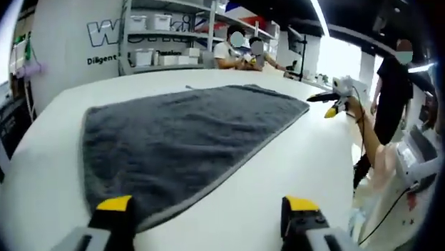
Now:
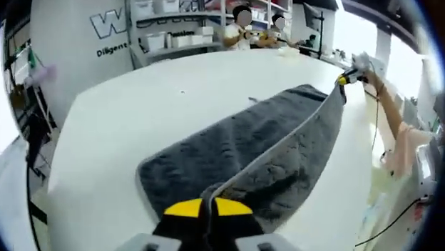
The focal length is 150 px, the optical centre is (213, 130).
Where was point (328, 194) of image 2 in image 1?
[294, 174]
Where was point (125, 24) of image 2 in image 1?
[117, 36]
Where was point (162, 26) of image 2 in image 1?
[152, 44]
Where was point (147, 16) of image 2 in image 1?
[139, 31]
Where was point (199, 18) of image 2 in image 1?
[187, 40]
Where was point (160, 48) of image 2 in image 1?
[146, 64]
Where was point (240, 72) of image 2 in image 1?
[213, 82]
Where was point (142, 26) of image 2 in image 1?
[134, 41]
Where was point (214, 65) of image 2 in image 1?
[190, 77]
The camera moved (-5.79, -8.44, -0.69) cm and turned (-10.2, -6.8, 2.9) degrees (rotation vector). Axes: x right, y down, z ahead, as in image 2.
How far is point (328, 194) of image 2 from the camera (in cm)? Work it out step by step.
In image 1: (294, 174)
Lens distortion: too large to triangulate
Estimated depth ≈ 18.0 cm
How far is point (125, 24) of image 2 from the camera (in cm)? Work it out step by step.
In image 1: (117, 36)
Lens distortion: too large to triangulate
Estimated depth ≈ 162.0 cm
